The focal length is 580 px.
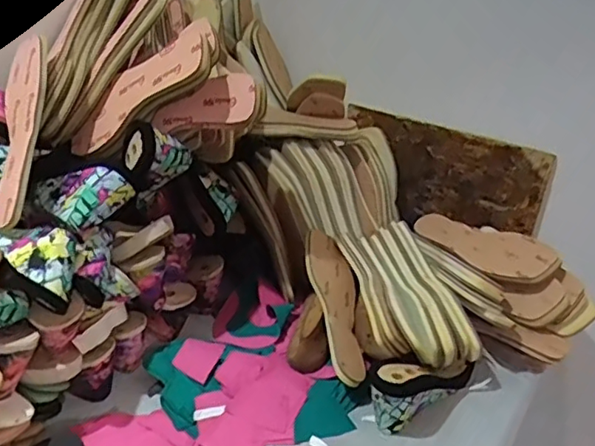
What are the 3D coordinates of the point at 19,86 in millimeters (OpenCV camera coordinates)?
(-327, -161, 687)

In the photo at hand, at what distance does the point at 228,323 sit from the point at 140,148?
334mm

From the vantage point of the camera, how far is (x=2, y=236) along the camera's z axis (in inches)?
25.79

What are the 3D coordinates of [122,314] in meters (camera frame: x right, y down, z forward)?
(-0.225, 0.118, 0.748)

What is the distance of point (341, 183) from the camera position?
3.015 ft

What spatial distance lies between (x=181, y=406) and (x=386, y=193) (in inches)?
18.04

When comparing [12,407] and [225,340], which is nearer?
[12,407]

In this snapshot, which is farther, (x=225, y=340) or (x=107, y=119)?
(x=225, y=340)

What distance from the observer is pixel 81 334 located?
696 mm

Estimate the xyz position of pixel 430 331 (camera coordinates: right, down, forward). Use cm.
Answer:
(16.9, 13.9, 73.6)

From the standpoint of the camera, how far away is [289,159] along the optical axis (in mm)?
904

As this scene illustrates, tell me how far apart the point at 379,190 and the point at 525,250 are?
0.243m

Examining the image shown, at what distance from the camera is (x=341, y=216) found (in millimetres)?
914

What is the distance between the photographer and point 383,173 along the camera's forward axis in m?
0.952

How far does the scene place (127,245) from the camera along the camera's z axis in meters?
0.743

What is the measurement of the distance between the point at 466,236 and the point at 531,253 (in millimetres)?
112

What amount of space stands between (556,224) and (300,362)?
0.394m

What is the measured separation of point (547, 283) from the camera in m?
0.782

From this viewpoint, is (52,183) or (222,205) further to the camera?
(222,205)

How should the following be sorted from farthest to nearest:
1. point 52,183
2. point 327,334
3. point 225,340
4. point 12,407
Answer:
point 225,340 > point 327,334 > point 52,183 > point 12,407

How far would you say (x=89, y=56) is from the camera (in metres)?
0.734

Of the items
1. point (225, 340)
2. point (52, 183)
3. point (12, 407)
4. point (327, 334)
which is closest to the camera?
point (12, 407)

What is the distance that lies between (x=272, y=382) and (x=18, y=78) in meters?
0.493
